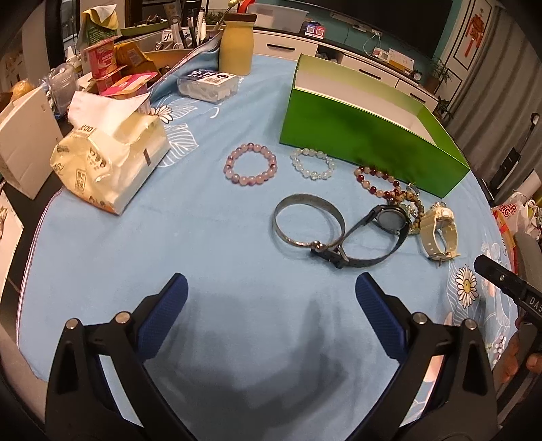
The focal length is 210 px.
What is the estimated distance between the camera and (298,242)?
0.163m

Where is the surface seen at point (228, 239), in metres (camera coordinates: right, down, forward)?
(-0.033, 0.019, 0.160)

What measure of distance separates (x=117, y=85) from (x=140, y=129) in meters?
0.127

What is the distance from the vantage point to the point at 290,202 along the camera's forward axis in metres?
0.188

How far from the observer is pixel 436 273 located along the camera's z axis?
0.567 feet

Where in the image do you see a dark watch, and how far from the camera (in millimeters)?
(390, 221), 180 millimeters

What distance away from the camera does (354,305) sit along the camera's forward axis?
0.145 m

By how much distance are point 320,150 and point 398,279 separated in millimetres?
166

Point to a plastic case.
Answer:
(208,85)

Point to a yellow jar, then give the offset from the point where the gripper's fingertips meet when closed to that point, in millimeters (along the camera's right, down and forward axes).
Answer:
(235,51), offset (-67, -345, 171)

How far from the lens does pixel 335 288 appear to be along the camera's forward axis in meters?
0.151

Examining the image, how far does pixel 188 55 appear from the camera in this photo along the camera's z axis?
0.252 metres

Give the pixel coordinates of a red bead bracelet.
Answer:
(376, 178)

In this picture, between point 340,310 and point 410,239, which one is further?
point 410,239

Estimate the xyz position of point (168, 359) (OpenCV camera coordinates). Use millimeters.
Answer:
(-69, 97, 102)

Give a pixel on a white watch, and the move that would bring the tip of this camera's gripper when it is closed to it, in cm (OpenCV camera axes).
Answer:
(439, 231), offset (22.4, -1.4, 7.9)

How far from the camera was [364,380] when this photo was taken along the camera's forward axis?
0.362ft

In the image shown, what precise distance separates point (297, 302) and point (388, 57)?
2.346 meters

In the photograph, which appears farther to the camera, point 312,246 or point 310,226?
point 310,226

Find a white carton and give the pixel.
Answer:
(27, 136)

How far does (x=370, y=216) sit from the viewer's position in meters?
0.178

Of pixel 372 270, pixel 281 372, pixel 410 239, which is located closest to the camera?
pixel 281 372

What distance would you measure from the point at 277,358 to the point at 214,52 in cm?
45.1
